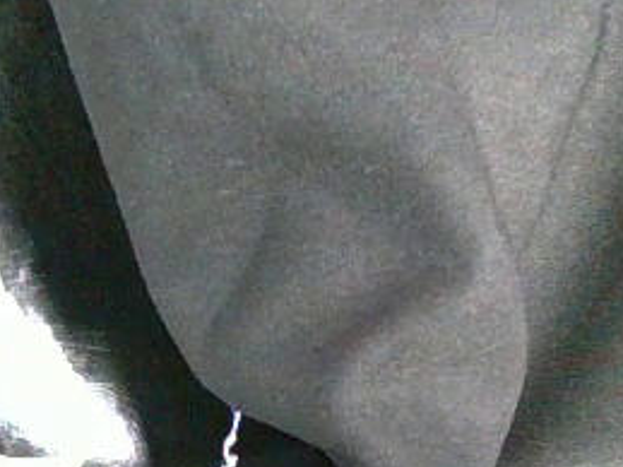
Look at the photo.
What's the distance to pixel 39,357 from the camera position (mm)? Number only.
135
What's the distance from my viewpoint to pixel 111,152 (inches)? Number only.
4.8
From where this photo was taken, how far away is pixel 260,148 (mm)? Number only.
118
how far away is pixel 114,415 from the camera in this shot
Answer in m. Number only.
0.138
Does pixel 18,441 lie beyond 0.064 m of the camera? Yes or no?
yes
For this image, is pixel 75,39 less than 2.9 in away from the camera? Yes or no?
no
